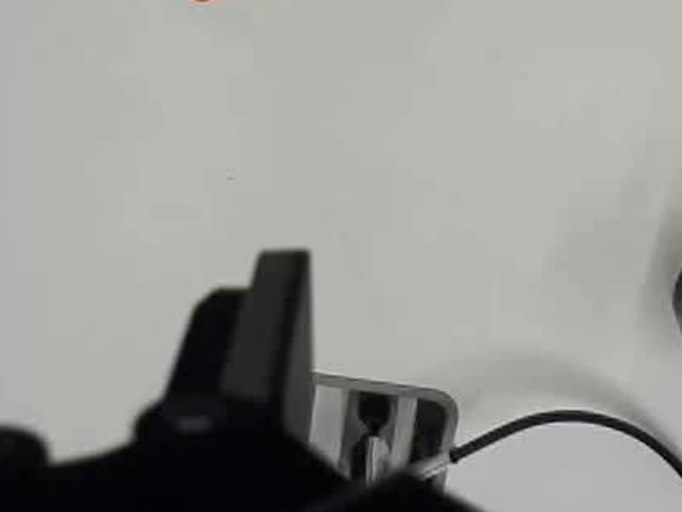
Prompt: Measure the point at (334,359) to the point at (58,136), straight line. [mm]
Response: 216 millimetres.

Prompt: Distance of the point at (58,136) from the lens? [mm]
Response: 693 millimetres.

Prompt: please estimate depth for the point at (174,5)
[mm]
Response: 650 millimetres.

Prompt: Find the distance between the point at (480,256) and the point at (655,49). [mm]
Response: 161 millimetres.

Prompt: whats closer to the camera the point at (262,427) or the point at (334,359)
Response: The point at (262,427).

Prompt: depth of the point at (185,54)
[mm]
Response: 664 millimetres.

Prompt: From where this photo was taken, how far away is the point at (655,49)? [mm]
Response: 645 millimetres.

